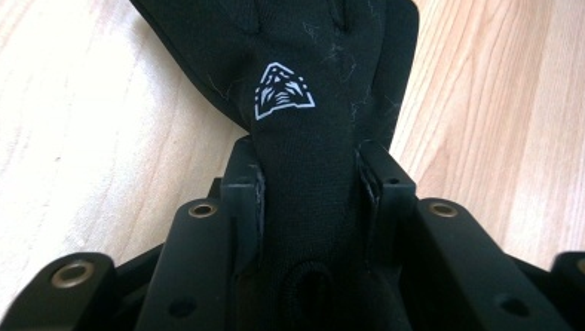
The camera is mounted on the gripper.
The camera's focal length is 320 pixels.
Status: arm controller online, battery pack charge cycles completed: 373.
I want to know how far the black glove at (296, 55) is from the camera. Depth: 9.3cm.
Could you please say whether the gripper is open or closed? The gripper is partly open, with its jaws on either side of the black fabric.
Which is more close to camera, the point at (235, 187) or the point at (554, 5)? It looks like the point at (235, 187) is nearer.
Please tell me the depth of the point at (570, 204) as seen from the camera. That's 15.4cm.
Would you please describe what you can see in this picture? A piece of black fabric that looks like a glove, with a pale printed logo and some stray bits of lint, lies between the two dark jaws of a gripper. Beneath it is a light surface with a wood grain pattern.
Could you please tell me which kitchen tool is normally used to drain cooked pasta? A colander.
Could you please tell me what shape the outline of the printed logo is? The logo's outline is roughly triangular.
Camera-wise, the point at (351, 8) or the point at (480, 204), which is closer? The point at (351, 8) sits closer.
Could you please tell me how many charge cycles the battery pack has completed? The battery pack has completed 373 charge cycles.
